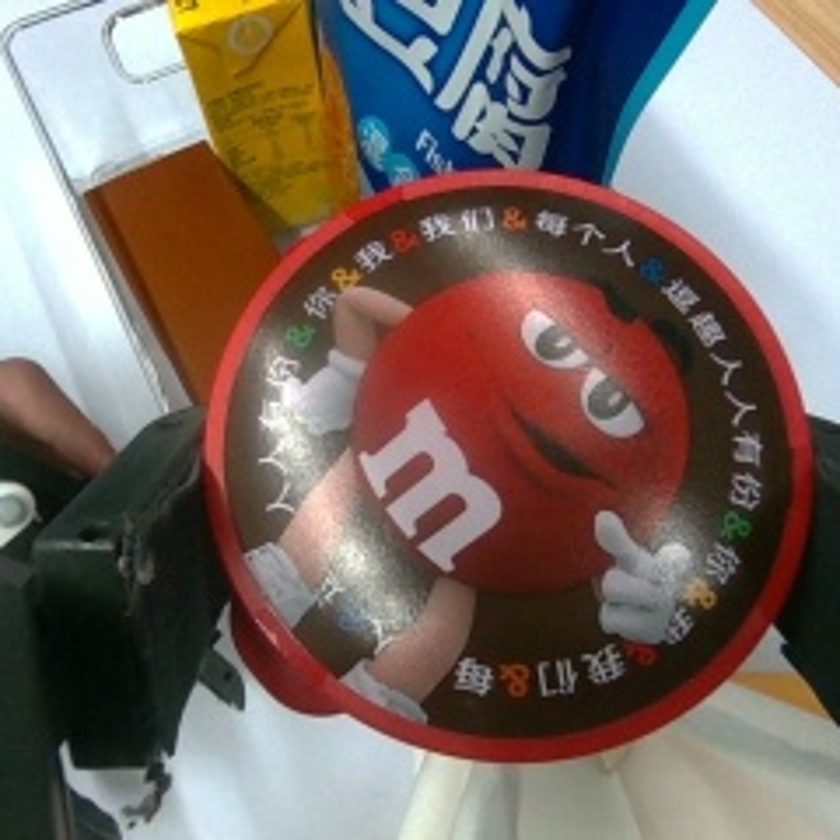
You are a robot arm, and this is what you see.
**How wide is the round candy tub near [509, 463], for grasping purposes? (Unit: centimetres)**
6.6 centimeters

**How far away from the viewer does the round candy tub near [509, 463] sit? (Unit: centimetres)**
8.3 centimeters

